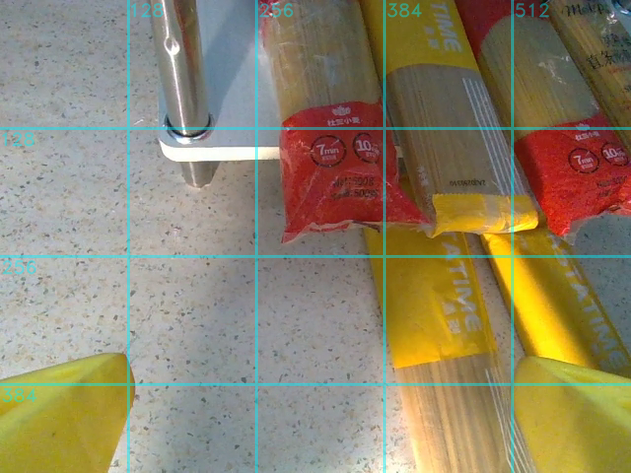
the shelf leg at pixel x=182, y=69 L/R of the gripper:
left
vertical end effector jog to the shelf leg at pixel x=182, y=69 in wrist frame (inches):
2.4 up
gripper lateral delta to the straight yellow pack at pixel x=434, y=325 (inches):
3.1 to the right
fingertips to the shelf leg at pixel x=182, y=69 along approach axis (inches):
5.7
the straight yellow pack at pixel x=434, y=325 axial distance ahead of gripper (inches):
5.7
